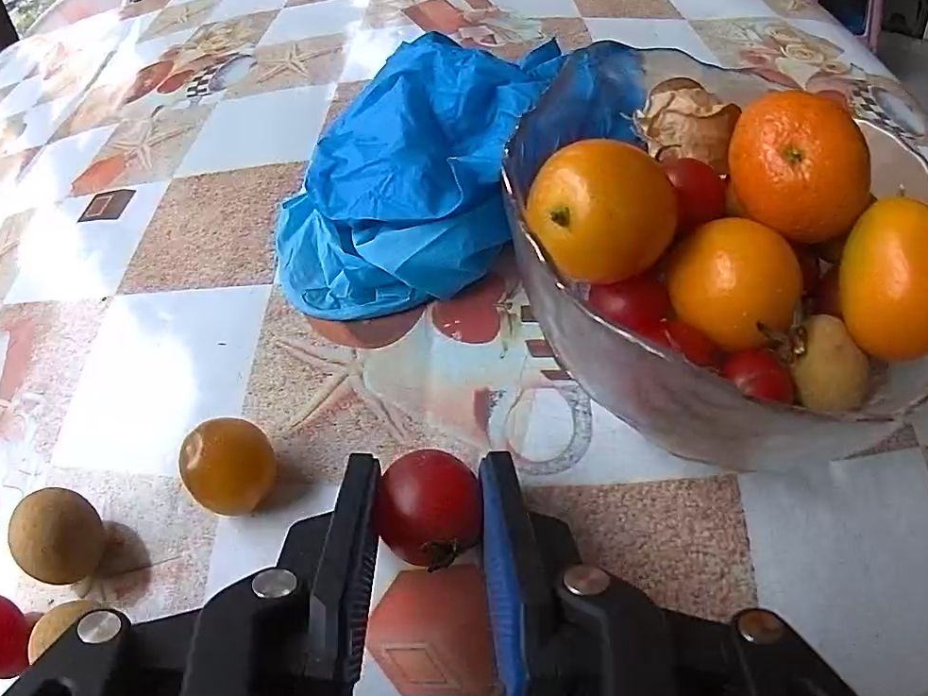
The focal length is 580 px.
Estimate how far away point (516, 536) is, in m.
0.089
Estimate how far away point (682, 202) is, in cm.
13.2
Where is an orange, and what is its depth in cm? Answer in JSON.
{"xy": [599, 212], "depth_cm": 11.5}
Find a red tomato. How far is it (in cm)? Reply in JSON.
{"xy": [427, 515], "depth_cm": 11.0}
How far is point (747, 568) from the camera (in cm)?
10.9
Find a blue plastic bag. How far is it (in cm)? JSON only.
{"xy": [395, 221], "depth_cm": 15.8}
